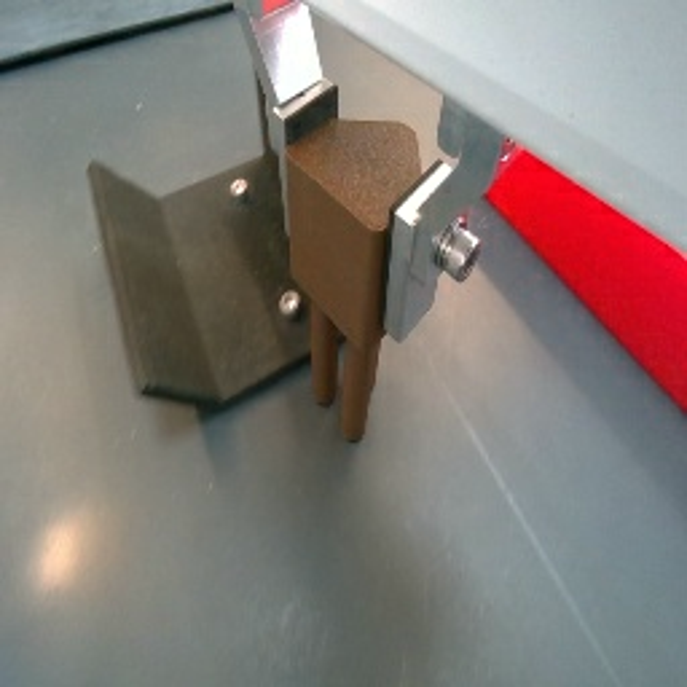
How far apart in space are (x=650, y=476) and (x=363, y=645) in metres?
0.14

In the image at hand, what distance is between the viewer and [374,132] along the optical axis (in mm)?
131

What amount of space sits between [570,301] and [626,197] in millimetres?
193

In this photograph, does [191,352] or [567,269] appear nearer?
[191,352]

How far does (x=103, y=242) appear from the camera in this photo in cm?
19.9

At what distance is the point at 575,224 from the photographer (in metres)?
0.22

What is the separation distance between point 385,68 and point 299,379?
0.23m

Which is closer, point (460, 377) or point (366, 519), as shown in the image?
point (366, 519)

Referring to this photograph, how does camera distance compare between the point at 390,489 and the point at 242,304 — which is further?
the point at 242,304

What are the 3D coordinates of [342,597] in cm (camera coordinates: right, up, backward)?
(0.3, -7.6, -16.7)

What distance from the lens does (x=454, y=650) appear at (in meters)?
0.16

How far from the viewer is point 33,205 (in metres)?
0.26

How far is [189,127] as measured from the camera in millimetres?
298

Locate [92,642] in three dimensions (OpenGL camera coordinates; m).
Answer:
(-0.093, -0.086, -0.158)

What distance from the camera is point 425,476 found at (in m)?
0.19

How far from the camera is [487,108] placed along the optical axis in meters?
0.07

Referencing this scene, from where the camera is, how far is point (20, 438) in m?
0.19

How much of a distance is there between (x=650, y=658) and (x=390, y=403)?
12.5 centimetres

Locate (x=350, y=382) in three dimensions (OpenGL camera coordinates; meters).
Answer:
(0.006, -0.012, -0.167)

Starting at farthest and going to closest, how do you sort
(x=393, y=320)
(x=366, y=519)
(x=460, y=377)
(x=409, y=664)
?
(x=460, y=377) > (x=366, y=519) > (x=409, y=664) > (x=393, y=320)

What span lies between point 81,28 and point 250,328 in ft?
0.91

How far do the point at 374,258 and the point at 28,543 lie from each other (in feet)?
0.56

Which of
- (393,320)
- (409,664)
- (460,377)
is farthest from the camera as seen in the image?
(460,377)
